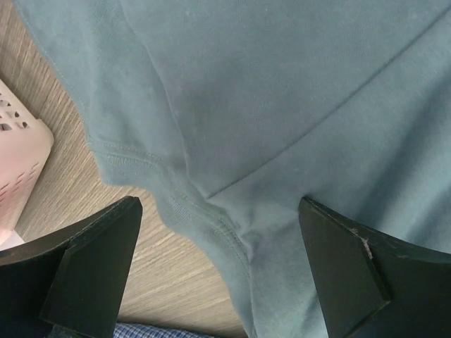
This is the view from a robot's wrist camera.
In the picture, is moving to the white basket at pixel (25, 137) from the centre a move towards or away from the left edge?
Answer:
towards
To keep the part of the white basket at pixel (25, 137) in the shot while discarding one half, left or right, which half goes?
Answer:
right
